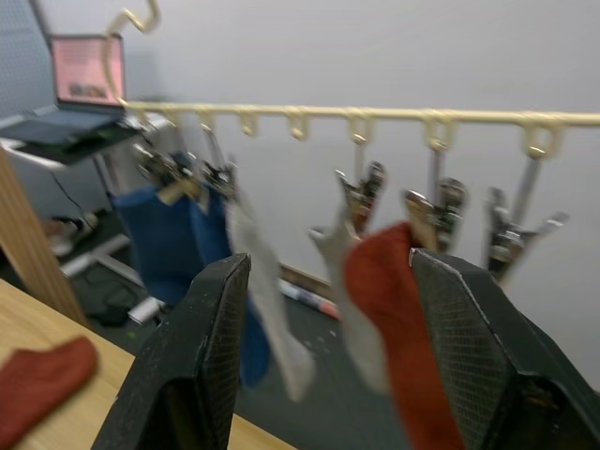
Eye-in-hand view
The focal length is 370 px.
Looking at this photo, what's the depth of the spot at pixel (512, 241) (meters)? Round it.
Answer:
0.21 m or so.
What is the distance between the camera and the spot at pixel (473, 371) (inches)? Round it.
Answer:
The camera is 3 in from the spot at pixel (473, 371).
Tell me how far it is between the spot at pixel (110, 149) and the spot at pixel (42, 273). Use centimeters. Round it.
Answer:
About 57 cm apart.
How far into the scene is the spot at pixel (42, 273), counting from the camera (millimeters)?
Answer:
Close to 489 mm.
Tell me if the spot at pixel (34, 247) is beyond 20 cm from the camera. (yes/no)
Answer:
Yes.
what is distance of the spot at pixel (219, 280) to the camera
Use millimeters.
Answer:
I'd estimate 81 mm.
